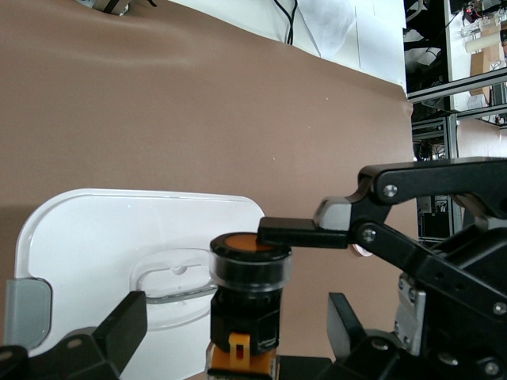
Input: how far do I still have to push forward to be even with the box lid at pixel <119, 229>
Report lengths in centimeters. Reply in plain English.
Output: In the pointing direction, the distance still to close between the jaws and the box lid at pixel <119, 229> is 17.5 centimeters.
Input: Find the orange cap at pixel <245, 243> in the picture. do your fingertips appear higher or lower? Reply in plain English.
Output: The fingertips are lower in the picture.
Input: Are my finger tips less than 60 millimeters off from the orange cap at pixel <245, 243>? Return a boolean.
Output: True
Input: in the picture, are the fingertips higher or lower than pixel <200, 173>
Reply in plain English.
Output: The fingertips are lower in the picture.
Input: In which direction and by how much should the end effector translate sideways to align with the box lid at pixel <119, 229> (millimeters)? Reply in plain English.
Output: The horizontal offset in the image from the tool tip to the box lid at pixel <119, 229> is 141 millimeters to the left.
